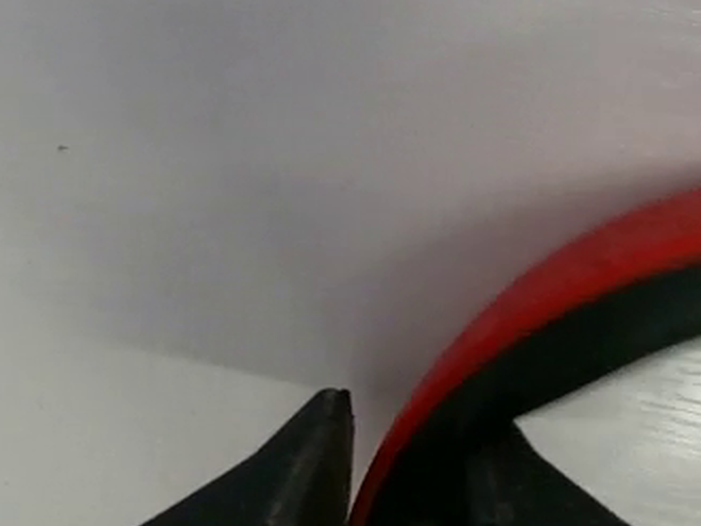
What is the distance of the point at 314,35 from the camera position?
0.132 m

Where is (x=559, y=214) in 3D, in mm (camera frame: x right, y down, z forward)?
(34, -8, 132)

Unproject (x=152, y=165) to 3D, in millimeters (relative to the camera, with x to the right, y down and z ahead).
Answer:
(-34, -17, 148)

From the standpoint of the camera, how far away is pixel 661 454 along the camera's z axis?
0.467 feet

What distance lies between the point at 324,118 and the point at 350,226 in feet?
0.061

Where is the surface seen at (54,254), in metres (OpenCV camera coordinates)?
(-0.054, -0.001, 0.160)

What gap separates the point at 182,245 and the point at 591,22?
0.259 feet

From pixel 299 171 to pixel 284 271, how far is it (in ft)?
0.061

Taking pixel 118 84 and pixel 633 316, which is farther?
pixel 118 84

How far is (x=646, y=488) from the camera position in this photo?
146 mm

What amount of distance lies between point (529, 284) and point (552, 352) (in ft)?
0.048

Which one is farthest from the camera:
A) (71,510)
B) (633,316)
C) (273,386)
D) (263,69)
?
(71,510)

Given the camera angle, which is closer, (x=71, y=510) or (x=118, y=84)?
(x=118, y=84)

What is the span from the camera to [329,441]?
113 mm

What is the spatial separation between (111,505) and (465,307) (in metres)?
0.091

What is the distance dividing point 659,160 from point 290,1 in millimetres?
62

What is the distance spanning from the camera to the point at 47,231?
0.519 feet

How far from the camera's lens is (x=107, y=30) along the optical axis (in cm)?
14.1

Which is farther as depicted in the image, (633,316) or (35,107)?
(35,107)

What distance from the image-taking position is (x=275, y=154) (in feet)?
0.463

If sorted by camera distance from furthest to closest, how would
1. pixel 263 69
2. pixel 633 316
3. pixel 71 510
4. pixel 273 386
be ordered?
1. pixel 71 510
2. pixel 273 386
3. pixel 263 69
4. pixel 633 316

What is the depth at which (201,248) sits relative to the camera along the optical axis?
15.1cm

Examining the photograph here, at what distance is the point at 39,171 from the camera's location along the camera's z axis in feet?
0.506
